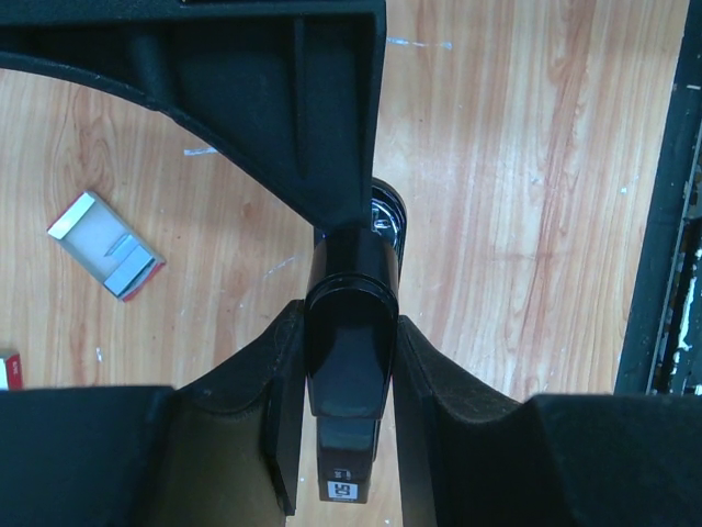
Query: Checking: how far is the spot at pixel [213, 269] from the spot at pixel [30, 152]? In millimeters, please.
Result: 144 millimeters.
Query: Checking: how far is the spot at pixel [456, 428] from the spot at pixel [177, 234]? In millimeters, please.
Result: 269 millimeters.
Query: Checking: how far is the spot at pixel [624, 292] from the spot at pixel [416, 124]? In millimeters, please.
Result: 177 millimeters.
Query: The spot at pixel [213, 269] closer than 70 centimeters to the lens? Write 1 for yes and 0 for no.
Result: 1
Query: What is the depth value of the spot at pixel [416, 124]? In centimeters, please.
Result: 27.5 centimeters.
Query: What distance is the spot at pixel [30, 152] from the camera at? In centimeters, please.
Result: 28.1 centimeters.
